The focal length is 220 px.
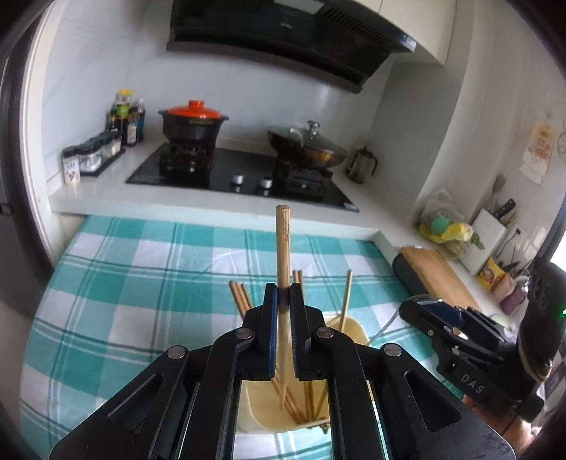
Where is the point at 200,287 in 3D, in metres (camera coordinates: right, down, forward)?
(-0.154, 0.100, 0.388)

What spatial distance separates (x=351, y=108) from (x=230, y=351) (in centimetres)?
118.6

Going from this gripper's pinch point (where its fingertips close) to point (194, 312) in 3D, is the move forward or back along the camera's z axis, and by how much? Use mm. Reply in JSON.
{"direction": "forward", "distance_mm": 210}

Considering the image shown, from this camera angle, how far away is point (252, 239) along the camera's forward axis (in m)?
0.54

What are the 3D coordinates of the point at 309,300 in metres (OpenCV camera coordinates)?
(0.059, 0.137, 0.437)

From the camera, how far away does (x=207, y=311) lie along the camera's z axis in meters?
0.35

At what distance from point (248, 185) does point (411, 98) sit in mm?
858

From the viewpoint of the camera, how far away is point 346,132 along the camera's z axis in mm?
1030

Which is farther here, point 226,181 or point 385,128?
point 385,128

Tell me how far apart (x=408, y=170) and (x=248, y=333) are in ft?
3.17

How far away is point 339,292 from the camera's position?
0.48m

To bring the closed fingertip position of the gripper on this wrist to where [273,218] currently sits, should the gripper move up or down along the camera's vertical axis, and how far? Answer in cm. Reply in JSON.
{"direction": "up", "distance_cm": 7.5}

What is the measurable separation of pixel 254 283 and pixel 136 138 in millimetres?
830

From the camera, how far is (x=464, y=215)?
2.215ft

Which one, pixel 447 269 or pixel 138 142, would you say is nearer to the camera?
pixel 447 269

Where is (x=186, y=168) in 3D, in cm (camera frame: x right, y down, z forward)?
(-30.5, -21.3, 63.6)

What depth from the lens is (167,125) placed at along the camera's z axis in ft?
1.89

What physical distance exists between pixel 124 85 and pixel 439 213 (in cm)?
145.2

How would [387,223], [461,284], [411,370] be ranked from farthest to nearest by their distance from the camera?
[387,223]
[461,284]
[411,370]

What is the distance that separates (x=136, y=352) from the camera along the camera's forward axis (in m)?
0.24

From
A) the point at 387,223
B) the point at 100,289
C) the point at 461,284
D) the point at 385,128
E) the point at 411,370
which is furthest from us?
the point at 385,128

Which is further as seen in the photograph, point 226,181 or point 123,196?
point 226,181

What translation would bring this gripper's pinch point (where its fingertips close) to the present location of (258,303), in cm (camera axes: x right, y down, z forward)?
(-4.3, 9.5, 26.5)

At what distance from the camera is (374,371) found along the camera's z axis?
0.06 meters

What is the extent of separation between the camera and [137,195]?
464mm

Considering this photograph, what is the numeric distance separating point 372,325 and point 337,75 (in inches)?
38.55

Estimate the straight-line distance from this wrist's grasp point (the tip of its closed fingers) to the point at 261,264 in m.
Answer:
0.36
